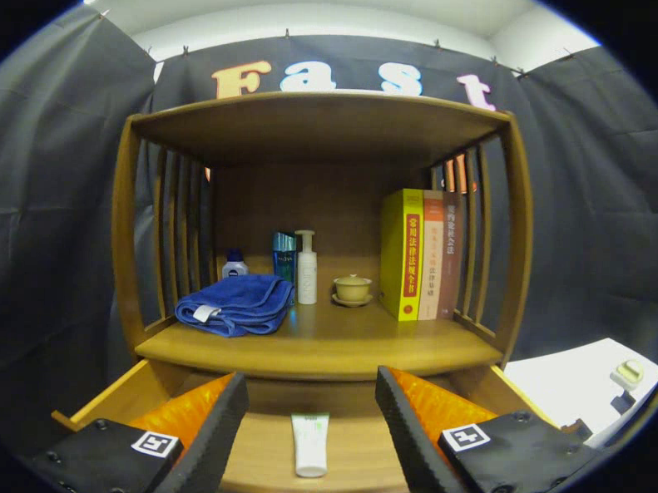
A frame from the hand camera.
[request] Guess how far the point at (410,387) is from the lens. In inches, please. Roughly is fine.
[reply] 4
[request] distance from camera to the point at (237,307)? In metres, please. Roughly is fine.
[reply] 0.41
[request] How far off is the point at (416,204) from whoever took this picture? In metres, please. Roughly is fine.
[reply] 0.49
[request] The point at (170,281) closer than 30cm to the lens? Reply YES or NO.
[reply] NO.
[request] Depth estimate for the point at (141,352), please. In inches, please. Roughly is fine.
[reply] 12
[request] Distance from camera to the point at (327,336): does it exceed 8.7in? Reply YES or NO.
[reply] YES.
